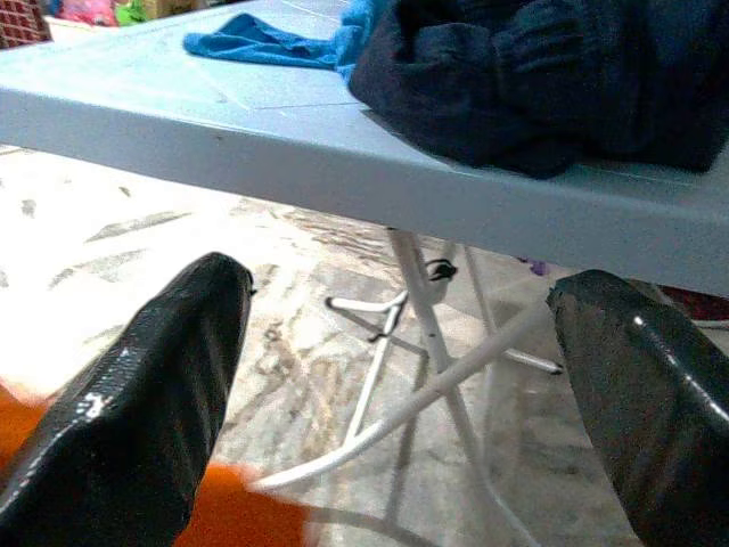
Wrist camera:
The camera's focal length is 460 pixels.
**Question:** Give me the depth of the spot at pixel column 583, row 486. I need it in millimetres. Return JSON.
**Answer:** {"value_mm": 867}

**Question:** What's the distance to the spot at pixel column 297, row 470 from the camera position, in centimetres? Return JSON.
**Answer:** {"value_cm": 75.1}

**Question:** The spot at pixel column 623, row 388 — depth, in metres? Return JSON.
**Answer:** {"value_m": 0.074}

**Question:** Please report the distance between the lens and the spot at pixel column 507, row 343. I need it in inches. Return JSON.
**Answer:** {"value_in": 19.7}

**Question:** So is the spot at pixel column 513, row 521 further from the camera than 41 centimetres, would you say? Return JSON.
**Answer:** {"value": true}

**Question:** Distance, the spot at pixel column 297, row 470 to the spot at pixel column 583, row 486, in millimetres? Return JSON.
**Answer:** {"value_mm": 542}

